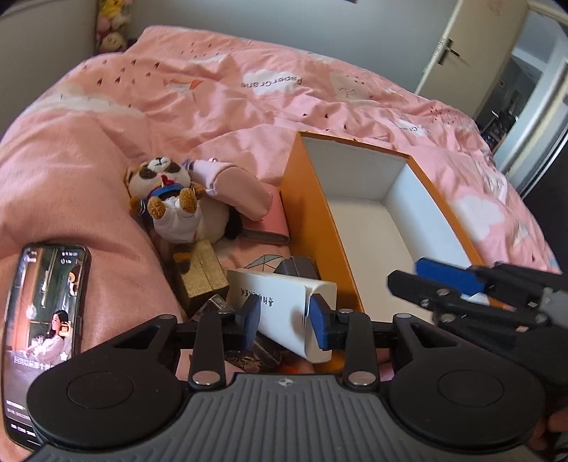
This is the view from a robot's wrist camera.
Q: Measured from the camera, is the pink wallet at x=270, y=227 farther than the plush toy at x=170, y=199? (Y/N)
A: Y.
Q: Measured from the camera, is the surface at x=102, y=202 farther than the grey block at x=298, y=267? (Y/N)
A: N.
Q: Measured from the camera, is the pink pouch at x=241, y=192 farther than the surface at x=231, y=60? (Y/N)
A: N.
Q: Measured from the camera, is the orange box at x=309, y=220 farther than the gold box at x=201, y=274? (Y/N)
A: Y.
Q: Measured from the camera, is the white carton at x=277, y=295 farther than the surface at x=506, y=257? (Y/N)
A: N.
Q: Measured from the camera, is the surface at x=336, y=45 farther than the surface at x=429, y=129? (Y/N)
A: Y.
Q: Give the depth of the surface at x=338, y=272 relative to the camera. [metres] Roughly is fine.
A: Around 0.23 metres.
